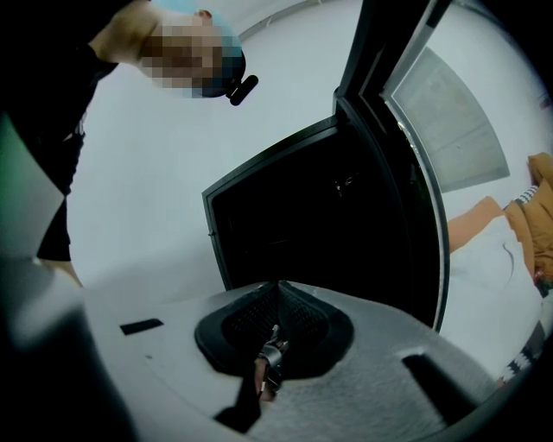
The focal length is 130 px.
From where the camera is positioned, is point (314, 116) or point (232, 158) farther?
point (232, 158)

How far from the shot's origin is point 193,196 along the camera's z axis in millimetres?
622

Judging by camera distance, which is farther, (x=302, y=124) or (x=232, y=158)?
(x=232, y=158)

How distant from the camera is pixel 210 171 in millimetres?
749

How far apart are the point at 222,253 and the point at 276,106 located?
713mm

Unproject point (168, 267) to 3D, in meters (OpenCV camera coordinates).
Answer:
(-0.456, 0.207, 0.437)

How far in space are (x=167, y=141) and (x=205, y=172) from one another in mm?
287

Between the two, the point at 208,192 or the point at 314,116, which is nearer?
the point at 208,192

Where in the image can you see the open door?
(393,129)

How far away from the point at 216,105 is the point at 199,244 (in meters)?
0.962

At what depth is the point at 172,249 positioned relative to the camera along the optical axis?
1.544 ft

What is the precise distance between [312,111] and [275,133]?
0.656 ft

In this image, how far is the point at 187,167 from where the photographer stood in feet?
2.014

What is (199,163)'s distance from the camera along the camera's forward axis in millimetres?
687

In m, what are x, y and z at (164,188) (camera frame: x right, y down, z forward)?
(-0.529, -0.140, 0.493)

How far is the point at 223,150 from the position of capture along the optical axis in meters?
0.698

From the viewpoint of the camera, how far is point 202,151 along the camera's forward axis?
2.372 feet

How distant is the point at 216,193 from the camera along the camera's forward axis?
0.291 m
